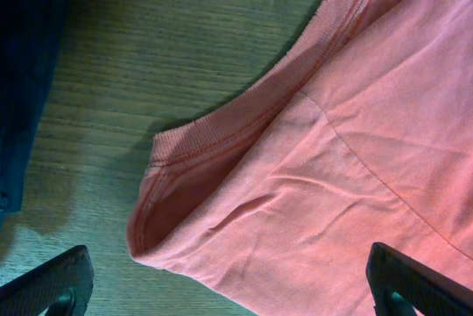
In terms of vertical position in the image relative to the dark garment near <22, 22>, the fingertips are further down.
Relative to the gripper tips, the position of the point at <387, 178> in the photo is higher.
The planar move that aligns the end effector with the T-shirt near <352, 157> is 0.071 m to the right and 0.000 m up.
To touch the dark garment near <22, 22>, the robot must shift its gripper 0.082 m to the left, 0.072 m up and 0.052 m forward.
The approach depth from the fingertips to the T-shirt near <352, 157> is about 0.078 m.
